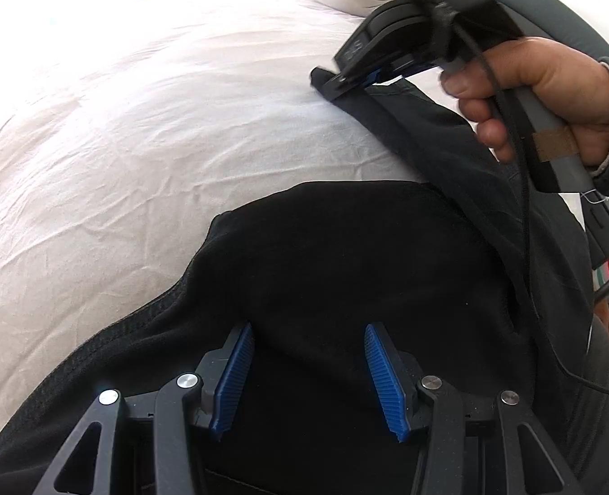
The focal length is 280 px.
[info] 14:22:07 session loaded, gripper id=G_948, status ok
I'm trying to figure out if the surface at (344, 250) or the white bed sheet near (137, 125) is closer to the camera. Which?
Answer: The surface at (344, 250)
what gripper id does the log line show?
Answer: the log line shows the gripper id G_948.
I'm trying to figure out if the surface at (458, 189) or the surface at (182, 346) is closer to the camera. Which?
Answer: The surface at (182, 346)
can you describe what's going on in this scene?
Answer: a dark piece of clothing or fabric is spread out on a pale, wrinkled sheet. a gripper with blue pads is at the bottom of the view, over the dark cloth. at the upper right, a person's hand holds another dark gripper device with a cable, at the end of a strip of the cloth.
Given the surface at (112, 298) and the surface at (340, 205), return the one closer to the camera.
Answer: The surface at (112, 298)
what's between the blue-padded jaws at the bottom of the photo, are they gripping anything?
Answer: not clearly gripping, just over dark fabric
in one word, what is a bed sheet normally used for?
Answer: sleeping
